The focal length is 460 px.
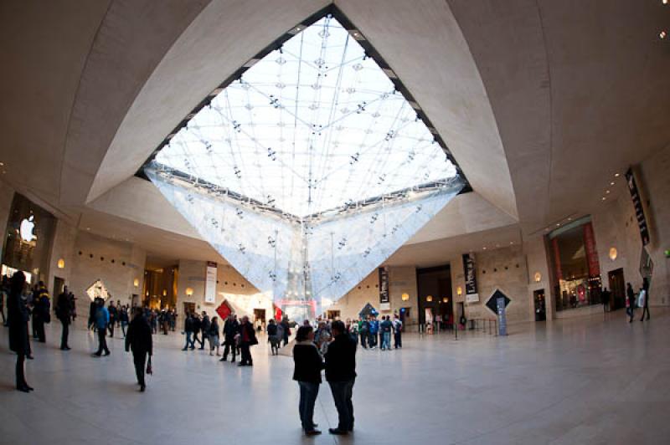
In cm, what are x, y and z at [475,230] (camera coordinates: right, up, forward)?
(823, -47, 2684)

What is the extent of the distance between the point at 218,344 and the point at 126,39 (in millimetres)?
8715

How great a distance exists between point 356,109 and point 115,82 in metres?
11.2

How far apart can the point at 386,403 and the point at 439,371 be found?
3346 millimetres

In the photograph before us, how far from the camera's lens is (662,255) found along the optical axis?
17734mm

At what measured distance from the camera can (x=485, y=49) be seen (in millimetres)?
11164

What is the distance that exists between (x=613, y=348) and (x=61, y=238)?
82.6 ft

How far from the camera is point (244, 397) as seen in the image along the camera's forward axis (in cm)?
698

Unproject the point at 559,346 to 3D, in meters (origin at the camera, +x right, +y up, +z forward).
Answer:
(5.75, -3.19, 11.74)

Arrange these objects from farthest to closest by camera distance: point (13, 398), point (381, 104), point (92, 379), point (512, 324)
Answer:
point (512, 324) → point (381, 104) → point (92, 379) → point (13, 398)

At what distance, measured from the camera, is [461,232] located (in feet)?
90.3

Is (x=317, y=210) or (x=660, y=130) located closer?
(x=660, y=130)

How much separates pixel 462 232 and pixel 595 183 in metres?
8.78

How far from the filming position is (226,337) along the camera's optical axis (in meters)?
12.3

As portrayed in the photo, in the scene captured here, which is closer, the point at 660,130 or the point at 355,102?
the point at 660,130

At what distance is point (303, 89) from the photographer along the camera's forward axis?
1939cm

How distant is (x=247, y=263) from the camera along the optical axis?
2425cm

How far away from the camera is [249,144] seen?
23219 millimetres

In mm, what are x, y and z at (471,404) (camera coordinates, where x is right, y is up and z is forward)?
(1799, -2408, 6047)

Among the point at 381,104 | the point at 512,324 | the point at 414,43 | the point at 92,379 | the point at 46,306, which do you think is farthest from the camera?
the point at 512,324

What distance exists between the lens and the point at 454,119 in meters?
17.0

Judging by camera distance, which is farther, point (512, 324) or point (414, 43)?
point (512, 324)

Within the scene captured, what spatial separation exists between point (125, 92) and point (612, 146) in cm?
1589
